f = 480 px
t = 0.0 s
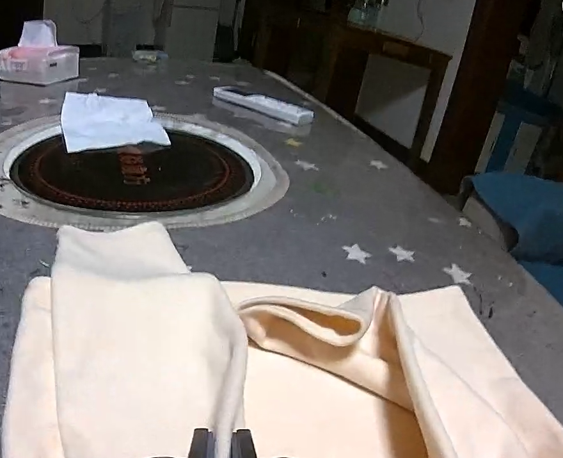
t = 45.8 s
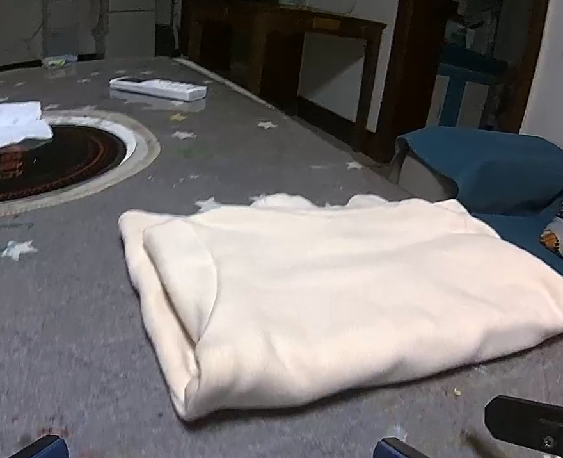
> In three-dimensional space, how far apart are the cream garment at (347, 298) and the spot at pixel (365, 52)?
255.4cm.
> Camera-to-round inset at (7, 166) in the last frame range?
41.1cm.
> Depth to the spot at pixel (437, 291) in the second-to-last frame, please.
31.7cm.
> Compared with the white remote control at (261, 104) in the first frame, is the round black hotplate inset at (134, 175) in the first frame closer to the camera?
Yep.
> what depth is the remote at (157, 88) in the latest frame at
65.5cm.
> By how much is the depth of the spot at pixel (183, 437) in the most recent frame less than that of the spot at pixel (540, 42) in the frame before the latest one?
302.0cm.
